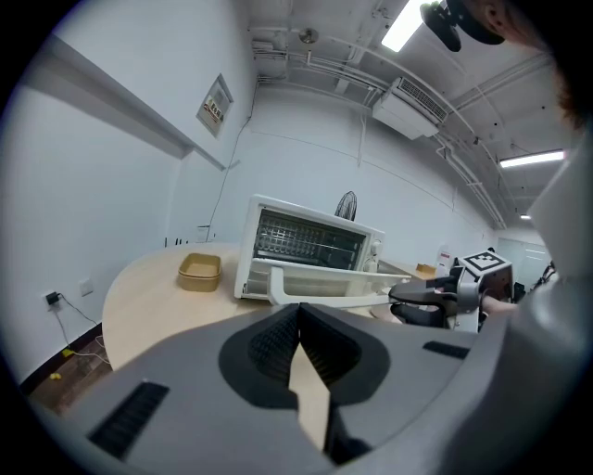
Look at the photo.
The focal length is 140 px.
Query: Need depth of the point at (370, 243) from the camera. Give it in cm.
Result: 39.6cm.
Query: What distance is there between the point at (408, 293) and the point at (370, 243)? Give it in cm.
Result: 24.6cm.
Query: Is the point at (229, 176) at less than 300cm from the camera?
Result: Yep.
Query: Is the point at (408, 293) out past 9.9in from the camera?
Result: Nope.
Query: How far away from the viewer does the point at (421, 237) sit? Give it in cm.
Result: 204.1cm.
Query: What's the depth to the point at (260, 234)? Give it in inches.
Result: 13.0in.
